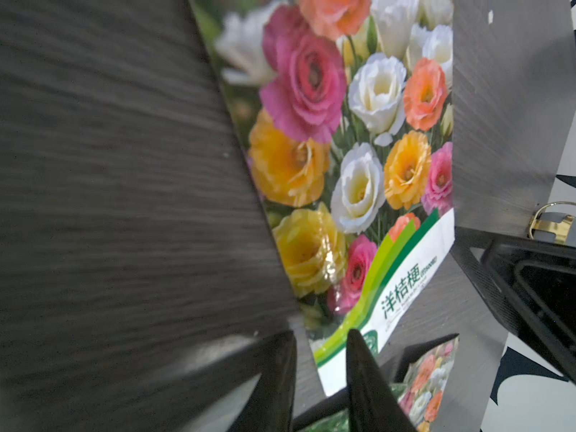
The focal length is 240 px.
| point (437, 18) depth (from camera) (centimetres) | 8.9 |
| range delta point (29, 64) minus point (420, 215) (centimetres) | -6.7 |
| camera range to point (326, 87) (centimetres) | 6.7 |
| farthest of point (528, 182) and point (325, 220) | point (528, 182) |
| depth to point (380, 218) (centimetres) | 9.5 |
